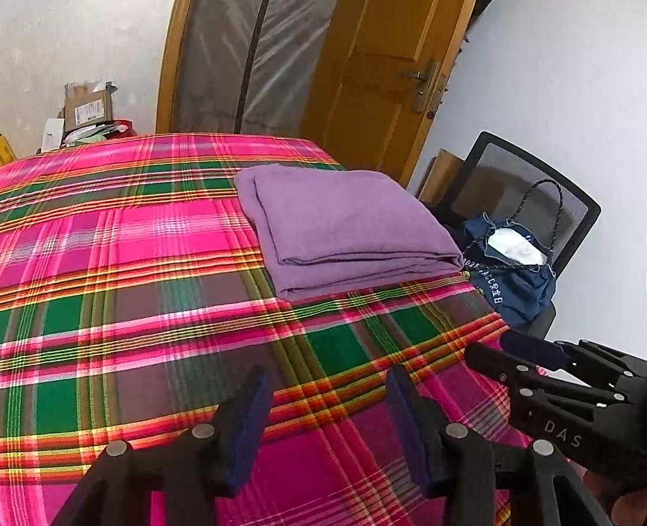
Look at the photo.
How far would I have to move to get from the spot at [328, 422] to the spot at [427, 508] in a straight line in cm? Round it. 8
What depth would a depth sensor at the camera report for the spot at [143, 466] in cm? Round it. 6
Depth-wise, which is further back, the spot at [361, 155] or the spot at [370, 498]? spot at [361, 155]
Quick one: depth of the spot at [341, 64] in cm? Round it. 125
